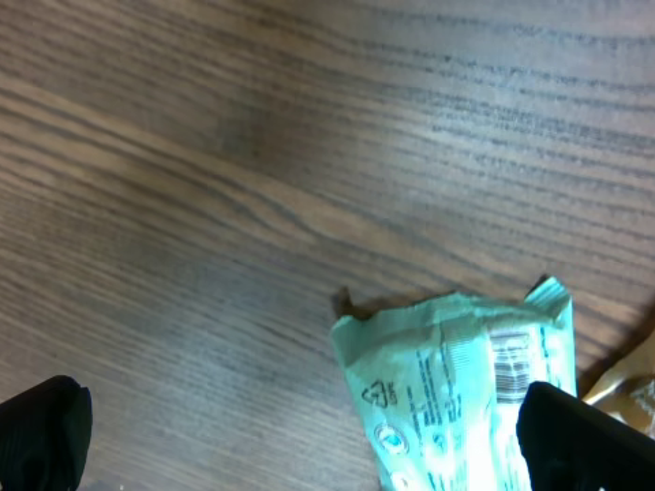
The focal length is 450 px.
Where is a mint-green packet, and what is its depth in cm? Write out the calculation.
Position in the image: (441, 360)
Opposite edges: (360, 412), (574, 378)
Size in the image = √((574 - 360)² + (412 - 378)²) = 217 px
True size ≈ 7.4 cm
Distance from the camera = focal length × true size / size in the image = 450 × 7.4 / 217 = 15.3 cm
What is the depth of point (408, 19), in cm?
13.9
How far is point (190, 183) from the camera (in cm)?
16.1
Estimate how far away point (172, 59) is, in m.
0.150
